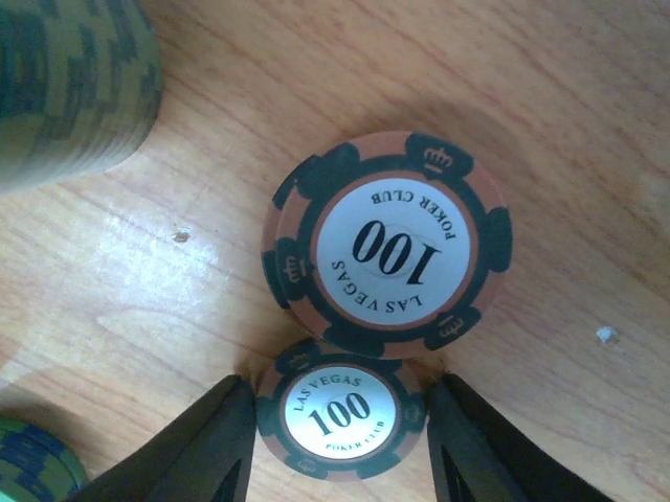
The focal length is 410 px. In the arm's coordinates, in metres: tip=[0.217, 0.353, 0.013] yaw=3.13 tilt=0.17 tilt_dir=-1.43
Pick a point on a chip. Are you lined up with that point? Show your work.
Chip: at (340, 415)
Spot straight below the gripper: (340, 395)
Offset right in the picture ≈ 0.001 m
Offset up in the picture ≈ 0.000 m
Picture right, in the arm's axes = (cos(yaw), sin(yaw)) = (cos(3.13), sin(3.13)) = (-1.000, 0.012)
Picture up, in the arm's axes = (-sin(yaw), cos(yaw)) = (-0.012, -1.000)
Move = offset right × picture right + offset up × picture up = 0.001 × (-1.000, 0.012) + 0.000 × (-0.012, -1.000) = (-0.001, 0.000) m
New position = tip + move = (0.217, 0.353) + (-0.001, 0.000) = (0.216, 0.353) m
Length of the move = √((-0.001)² + 0.000²) = 0.001 m
Lined up (within 0.02 m)? 0.001 < 0.02, so yes
